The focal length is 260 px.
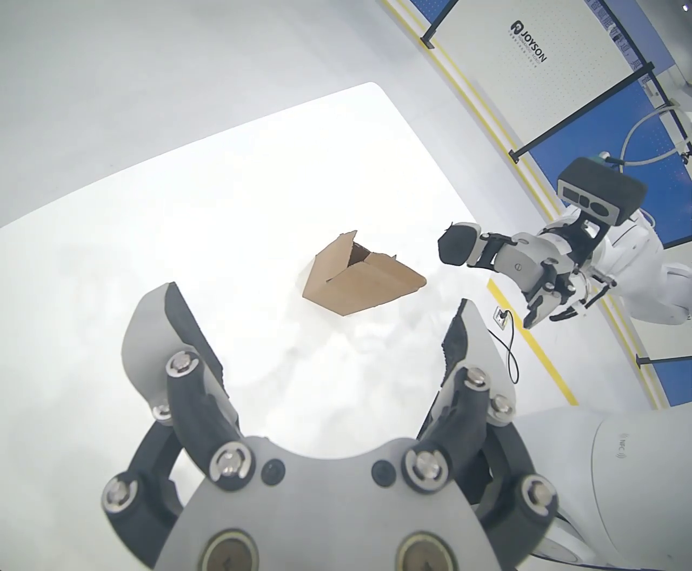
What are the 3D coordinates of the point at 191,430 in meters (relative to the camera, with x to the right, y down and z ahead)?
(-0.035, 0.035, 0.063)

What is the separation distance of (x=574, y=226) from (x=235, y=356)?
44.6 centimetres

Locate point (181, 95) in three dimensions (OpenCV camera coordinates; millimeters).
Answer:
(-645, -840, 1058)

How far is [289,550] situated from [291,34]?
216.6 centimetres

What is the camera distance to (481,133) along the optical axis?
2.401 m

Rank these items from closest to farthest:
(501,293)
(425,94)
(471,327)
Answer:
(471,327) → (501,293) → (425,94)

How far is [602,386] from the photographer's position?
2.219 metres

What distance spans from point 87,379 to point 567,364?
282.6 centimetres

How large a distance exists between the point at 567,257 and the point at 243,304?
400 mm

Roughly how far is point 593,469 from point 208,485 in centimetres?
53.6

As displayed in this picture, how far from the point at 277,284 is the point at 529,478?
0.351m

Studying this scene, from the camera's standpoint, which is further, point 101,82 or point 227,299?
point 101,82

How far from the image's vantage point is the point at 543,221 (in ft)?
8.313

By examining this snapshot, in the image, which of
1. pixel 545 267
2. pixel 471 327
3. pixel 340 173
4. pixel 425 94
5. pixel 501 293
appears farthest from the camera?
pixel 425 94

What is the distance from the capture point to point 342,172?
0.514 meters

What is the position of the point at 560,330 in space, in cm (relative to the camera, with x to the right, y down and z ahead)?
(192.0, 33.2, 207.1)

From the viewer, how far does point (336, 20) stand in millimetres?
1783

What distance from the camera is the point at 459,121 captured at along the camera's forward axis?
2252mm

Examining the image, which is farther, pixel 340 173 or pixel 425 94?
pixel 425 94

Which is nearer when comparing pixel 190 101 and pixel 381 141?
pixel 381 141

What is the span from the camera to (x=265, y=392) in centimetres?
33.7

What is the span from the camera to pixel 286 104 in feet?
4.334

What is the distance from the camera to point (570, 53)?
5.911ft
